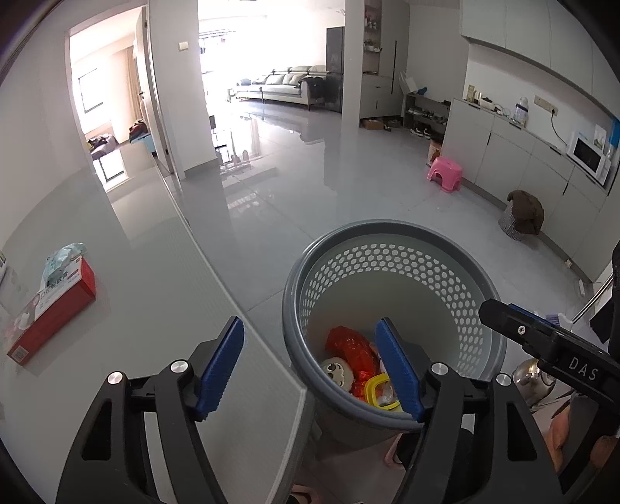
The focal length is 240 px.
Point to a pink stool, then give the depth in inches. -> (445, 173), 69 inches
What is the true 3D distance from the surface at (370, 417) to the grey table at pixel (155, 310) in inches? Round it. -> 9 inches.
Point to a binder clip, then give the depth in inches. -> I can't spot any binder clip.
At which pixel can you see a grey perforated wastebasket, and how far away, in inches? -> (391, 232), 13 inches
